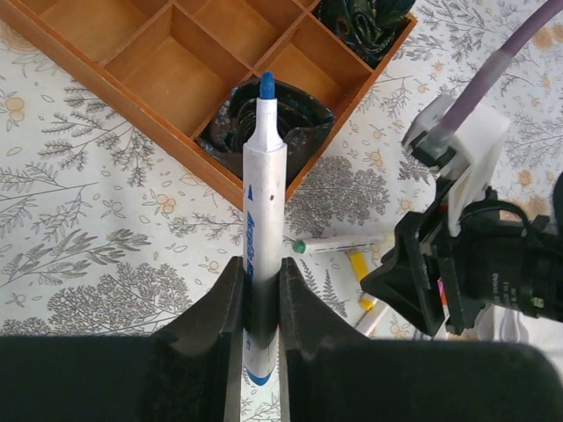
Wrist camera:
(1) Given the surface at (38, 310) and the orange tray seen at (158, 80), return the one closer to the camera.
Solution: the surface at (38, 310)
(2) Given the surface at (366, 219) and the surface at (223, 282), return the one closer to the camera.
Solution: the surface at (223, 282)
(3) Given the surface at (191, 192) and the surface at (537, 200), return the one closer to the camera.
Solution: the surface at (191, 192)
(4) Given the blue-tipped pen seen at (264, 189) and the surface at (433, 146), return the one closer to the camera.
Solution: the blue-tipped pen seen at (264, 189)
(5) How far back from the lens is the surface at (303, 200)?
Solution: 36.6 centimeters
(6) Estimate the distance that separates the surface at (38, 310) and the blue-tipped pen seen at (264, 189).
Solution: 26.0 centimeters
(7) In the actual world, the orange tray seen at (158, 80) is how far from the surface at (537, 200)?
Solution: 45.7 centimeters
